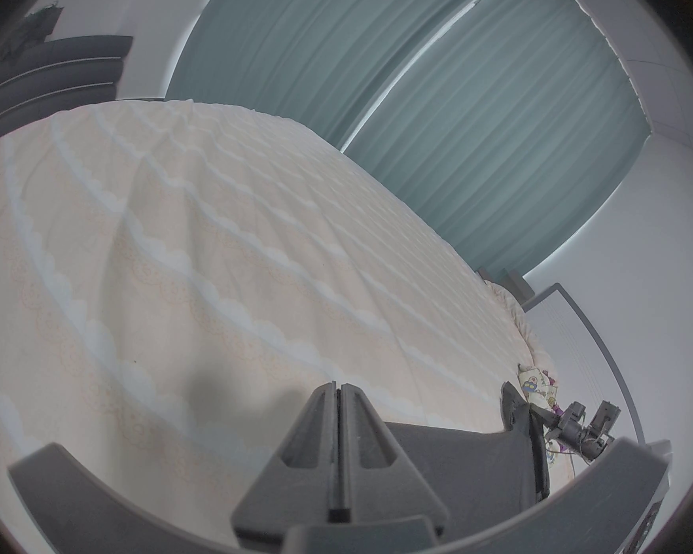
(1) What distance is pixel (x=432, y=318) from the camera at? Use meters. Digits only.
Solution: 0.340
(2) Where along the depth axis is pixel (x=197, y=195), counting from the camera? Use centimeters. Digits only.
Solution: 17.8
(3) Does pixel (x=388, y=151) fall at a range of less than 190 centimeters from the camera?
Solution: yes
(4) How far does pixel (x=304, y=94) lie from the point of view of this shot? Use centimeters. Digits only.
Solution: 108.0
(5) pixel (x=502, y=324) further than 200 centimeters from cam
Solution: no
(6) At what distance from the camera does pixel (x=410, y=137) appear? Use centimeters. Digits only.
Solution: 115.0
